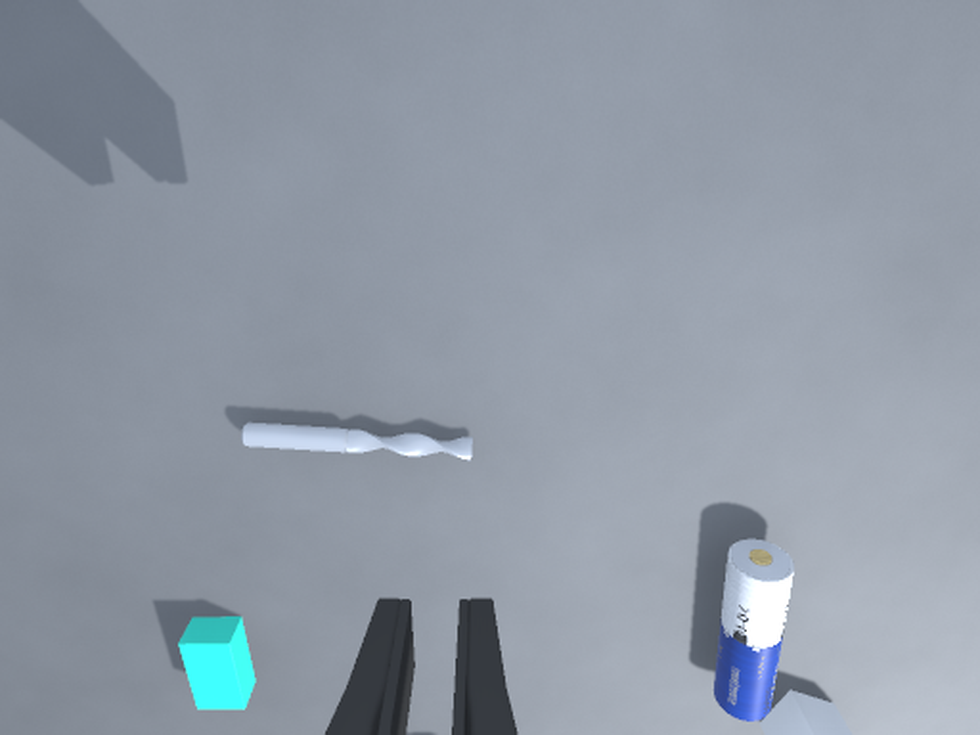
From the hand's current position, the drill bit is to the left.
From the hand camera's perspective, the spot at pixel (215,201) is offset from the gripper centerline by 7 centimetres up.
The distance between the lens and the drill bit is 19 centimetres.
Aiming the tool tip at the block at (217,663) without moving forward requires 9 centimetres to the left and 9 centimetres down.
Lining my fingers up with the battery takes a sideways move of 10 centimetres to the right.
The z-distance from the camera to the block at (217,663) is 22 centimetres.
